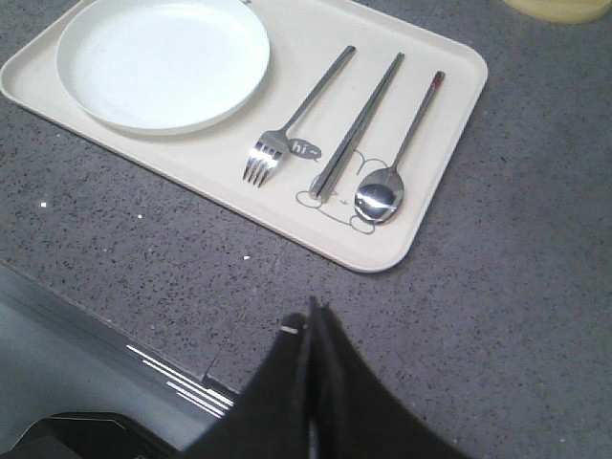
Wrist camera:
> Is the spot at pixel [65, 257] or is the spot at pixel [146, 111] the farther one from the camera?
spot at pixel [146, 111]
> How far off is the spot at pixel [351, 76] from the spot at pixel [97, 178] in centimetres?
24.1
> If you measured from the camera, would the spot at pixel [351, 76] or the spot at pixel [321, 175] be closer?
spot at pixel [321, 175]
> Range to the spot at pixel [97, 178] in centimetres?
37.2
> Work out how far the spot at pixel [467, 148] is from the camera's viewpoint. (Unit: centimetres)
41.1
> Are the camera and the spot at pixel [207, 224] separated by more than 15 centimeters? Yes or no?
Yes
